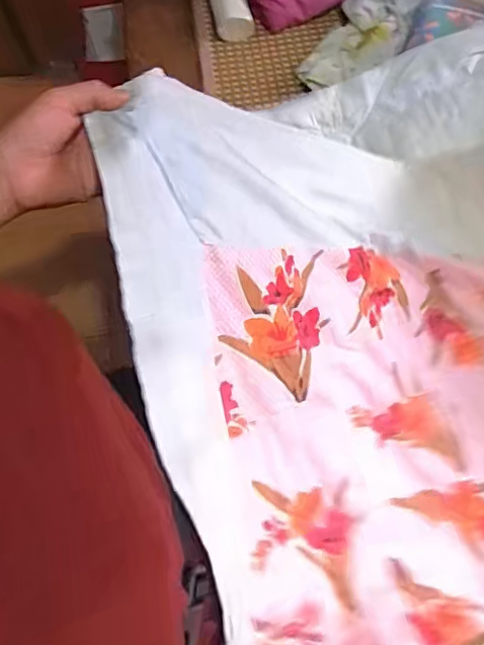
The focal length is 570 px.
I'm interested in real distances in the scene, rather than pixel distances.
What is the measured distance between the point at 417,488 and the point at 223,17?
67.3cm

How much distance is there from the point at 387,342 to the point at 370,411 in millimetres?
73

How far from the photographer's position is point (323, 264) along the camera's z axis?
1.793 ft

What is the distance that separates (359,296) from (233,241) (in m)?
0.182

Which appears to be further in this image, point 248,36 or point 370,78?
point 248,36

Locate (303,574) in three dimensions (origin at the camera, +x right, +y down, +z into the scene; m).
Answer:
(0.054, 0.197, 0.559)

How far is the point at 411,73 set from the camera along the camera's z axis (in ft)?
2.217

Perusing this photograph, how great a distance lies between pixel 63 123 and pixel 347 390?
367 millimetres

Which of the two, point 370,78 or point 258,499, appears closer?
point 258,499

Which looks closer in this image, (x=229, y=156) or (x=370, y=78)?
(x=229, y=156)

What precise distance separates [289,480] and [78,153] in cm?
33.9

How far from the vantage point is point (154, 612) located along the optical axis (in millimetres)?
288

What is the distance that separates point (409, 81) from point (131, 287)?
0.494 metres

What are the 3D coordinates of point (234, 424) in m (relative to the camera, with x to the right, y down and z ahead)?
(-0.005, 0.072, 0.506)

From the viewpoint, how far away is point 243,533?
0.503 m

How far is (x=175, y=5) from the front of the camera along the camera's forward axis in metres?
0.848

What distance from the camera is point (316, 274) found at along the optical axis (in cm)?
54.0

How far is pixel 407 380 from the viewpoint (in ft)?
2.126

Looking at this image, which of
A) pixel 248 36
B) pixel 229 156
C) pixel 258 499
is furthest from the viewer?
pixel 248 36

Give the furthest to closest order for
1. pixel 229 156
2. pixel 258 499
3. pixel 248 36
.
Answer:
pixel 248 36
pixel 258 499
pixel 229 156

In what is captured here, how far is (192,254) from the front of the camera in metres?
0.430

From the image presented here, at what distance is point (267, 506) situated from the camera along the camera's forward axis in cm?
54.6

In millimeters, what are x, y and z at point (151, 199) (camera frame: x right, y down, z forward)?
(-63, -90, 395)
